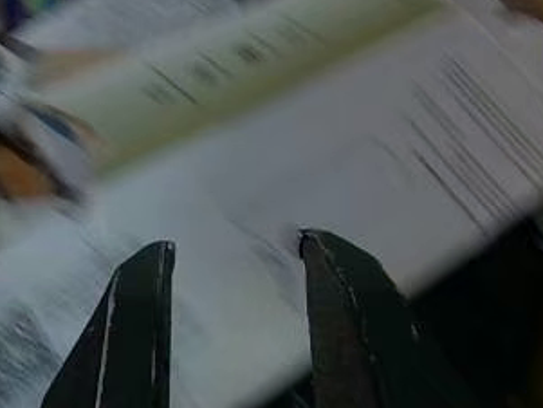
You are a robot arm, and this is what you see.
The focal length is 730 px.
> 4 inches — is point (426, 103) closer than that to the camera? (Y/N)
N
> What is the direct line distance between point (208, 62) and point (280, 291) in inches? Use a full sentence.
The vector from point (208, 62) to point (280, 291) has a length of 2.7 inches.
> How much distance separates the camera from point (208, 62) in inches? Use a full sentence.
The distance between the camera and point (208, 62) comes out to 7.7 inches.
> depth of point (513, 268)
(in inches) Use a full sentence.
The photo places point (513, 268) at a depth of 7.7 inches.
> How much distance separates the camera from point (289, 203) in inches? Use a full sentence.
From where the picture was taken, point (289, 203) is about 6.9 inches away.
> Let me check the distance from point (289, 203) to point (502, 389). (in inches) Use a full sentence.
The estimated distance from point (502, 389) to point (289, 203) is 2.6 inches.
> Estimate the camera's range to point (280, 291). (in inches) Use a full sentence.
Point (280, 291) is at a depth of 6.4 inches.
